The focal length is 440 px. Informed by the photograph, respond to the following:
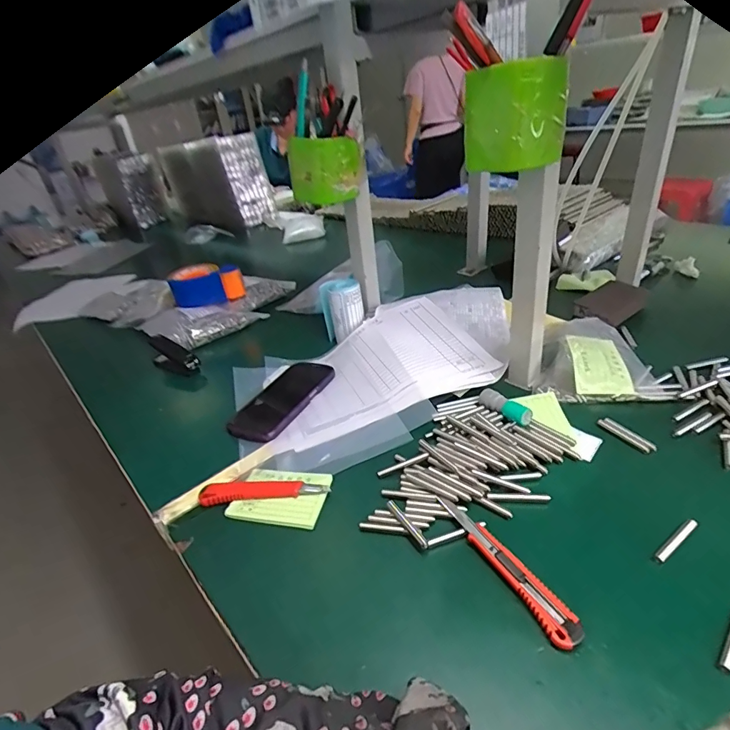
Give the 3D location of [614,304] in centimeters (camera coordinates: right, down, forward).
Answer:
(40.6, -9.8, 71.8)

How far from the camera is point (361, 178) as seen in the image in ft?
2.116

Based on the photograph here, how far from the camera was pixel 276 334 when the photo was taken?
862 millimetres

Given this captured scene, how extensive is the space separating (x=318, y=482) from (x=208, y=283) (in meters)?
0.572

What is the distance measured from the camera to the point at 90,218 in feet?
6.987

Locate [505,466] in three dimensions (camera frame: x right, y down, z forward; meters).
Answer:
(0.147, 0.107, 0.462)

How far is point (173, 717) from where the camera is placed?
0.232 metres

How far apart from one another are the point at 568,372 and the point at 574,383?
0.051 ft

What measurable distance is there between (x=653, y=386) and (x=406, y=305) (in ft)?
1.210

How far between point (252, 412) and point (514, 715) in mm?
422

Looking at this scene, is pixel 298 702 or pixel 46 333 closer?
pixel 298 702

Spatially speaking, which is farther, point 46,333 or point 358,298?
point 46,333

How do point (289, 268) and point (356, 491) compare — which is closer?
point (356, 491)

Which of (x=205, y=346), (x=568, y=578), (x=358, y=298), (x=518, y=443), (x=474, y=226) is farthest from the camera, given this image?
(x=474, y=226)

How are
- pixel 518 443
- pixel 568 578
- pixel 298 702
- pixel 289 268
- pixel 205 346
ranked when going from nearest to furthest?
pixel 298 702, pixel 568 578, pixel 518 443, pixel 205 346, pixel 289 268

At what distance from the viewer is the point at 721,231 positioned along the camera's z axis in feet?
3.185

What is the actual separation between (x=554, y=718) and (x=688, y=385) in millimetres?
427

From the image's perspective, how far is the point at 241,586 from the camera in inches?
16.00

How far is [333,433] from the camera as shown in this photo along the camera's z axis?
0.540 meters

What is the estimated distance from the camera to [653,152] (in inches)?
25.51

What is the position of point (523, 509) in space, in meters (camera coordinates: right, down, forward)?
(0.152, 0.139, 0.424)

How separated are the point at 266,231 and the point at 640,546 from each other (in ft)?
5.657

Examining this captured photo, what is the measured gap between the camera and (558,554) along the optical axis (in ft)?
1.242
